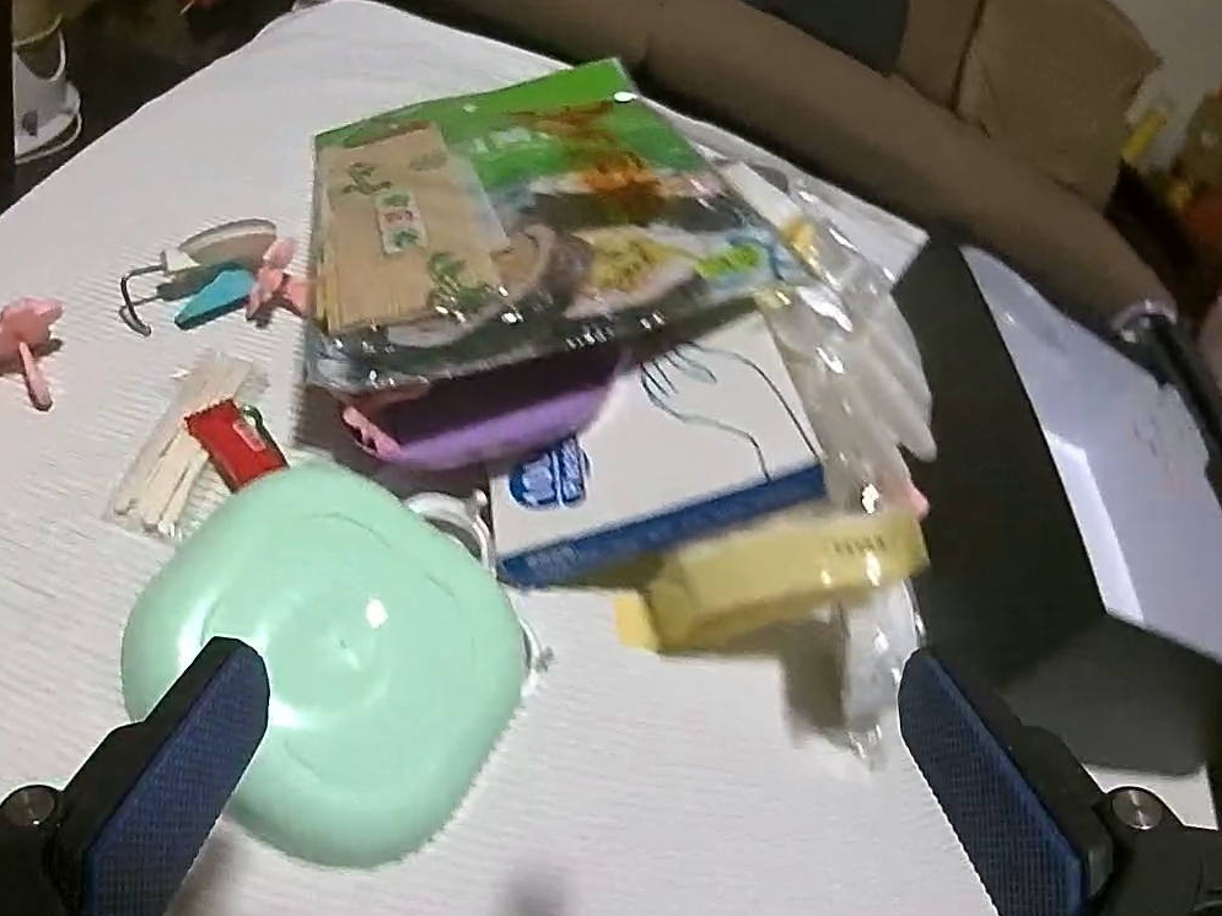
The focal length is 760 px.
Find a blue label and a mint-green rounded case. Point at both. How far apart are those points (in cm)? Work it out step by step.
Blue label: at (549, 480), depth ≈ 30.3 cm
Mint-green rounded case: at (392, 646), depth ≈ 22.7 cm
Difference across the image ≈ 6.7 cm
Depth difference = 30.3 - 22.7 = 7.6 cm
Straight-line distance = sqrt(difference across the image^2 + depth difference^2) = sqrt(6.7^2 + 7.6^2) = 10.1 cm
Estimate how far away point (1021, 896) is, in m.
0.068
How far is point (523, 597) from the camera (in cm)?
30.0
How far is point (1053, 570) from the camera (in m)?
0.290
